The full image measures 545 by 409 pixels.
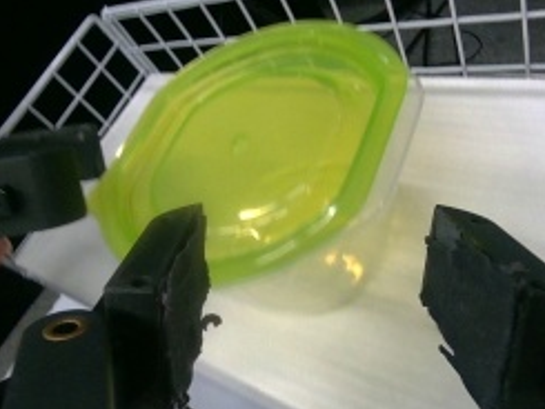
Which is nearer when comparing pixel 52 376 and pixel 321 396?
pixel 52 376

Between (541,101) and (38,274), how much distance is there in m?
0.26

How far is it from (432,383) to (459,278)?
0.27 metres

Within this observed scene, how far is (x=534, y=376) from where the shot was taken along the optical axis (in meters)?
0.07

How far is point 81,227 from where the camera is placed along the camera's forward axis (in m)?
0.27

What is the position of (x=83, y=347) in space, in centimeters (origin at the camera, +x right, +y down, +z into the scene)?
(-2.6, 1.9, 6.5)

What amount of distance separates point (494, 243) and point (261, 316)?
0.34 meters

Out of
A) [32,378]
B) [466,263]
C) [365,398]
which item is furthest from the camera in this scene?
[365,398]

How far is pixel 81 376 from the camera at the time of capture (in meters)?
0.06

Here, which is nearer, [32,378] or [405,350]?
[32,378]

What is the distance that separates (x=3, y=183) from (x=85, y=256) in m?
0.12

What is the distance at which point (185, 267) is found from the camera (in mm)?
86

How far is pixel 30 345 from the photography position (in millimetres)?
65

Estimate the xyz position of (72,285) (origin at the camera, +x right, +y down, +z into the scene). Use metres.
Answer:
(-0.104, 0.042, 0.248)

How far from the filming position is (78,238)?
265mm

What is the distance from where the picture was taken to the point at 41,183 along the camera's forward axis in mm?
141

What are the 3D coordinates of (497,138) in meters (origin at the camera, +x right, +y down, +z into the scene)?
(0.085, -0.025, 0.185)

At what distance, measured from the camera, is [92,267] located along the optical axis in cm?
24.8

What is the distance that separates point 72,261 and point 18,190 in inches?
4.99

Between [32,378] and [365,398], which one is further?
[365,398]

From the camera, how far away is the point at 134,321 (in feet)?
0.24

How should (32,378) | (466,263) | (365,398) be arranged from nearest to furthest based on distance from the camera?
(32,378), (466,263), (365,398)

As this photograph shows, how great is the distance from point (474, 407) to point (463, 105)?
0.20 metres
